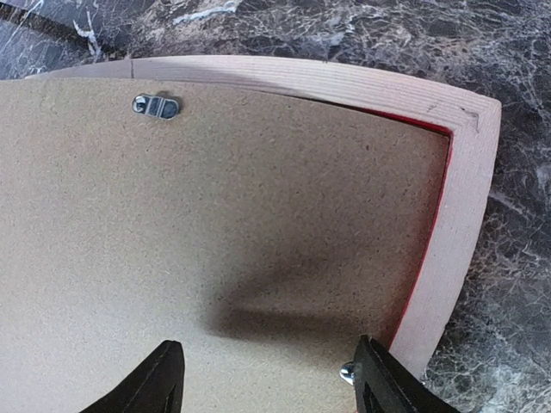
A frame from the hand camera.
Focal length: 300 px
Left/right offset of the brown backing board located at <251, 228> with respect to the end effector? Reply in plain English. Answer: That's 0.006 meters to the left.
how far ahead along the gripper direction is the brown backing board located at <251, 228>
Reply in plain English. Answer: About 0.031 meters along the axis.
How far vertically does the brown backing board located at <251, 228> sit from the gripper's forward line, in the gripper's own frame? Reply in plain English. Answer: Looks like 0.034 meters up.
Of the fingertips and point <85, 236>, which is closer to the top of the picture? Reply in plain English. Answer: Point <85, 236> is nearer the top of the picture than the fingertips.
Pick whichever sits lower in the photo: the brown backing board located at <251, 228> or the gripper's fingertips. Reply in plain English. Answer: The gripper's fingertips are lower in the photo.
